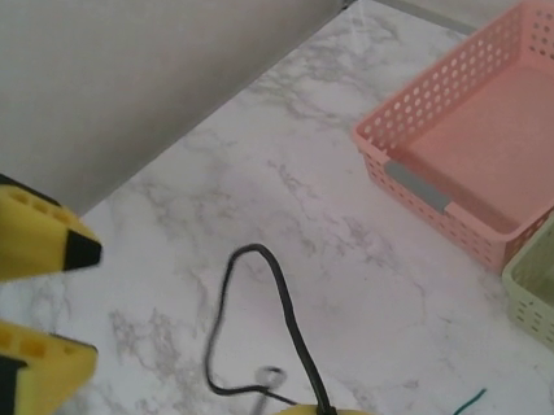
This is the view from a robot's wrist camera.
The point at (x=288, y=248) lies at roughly 571 mm from the camera.
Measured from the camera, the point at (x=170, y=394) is 505 mm away.
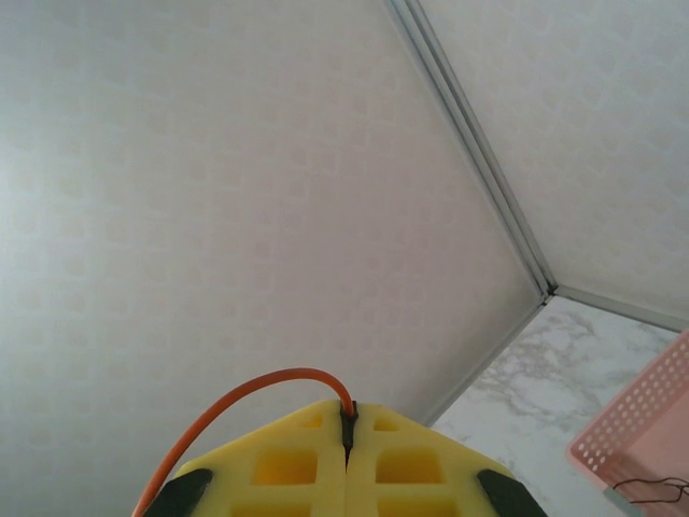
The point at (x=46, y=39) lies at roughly 492 mm from the camera.
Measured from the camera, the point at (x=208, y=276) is 624 mm away.
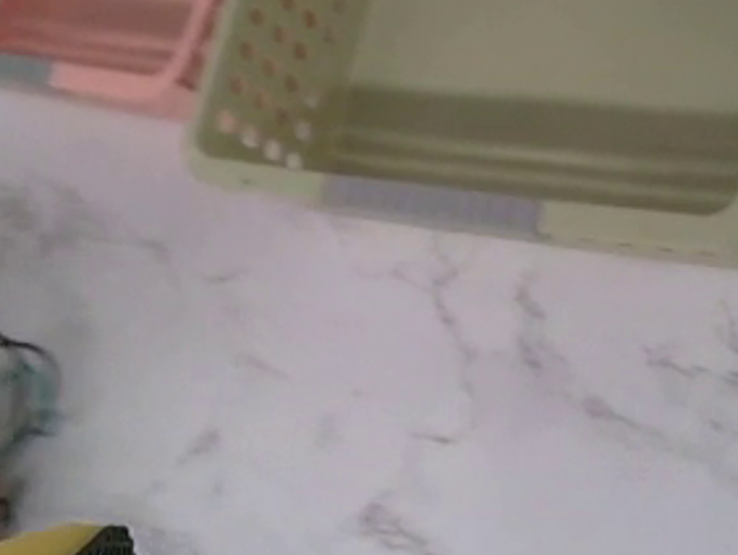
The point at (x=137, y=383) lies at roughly 476 mm from the camera.
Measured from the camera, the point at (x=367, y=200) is 347 mm away.
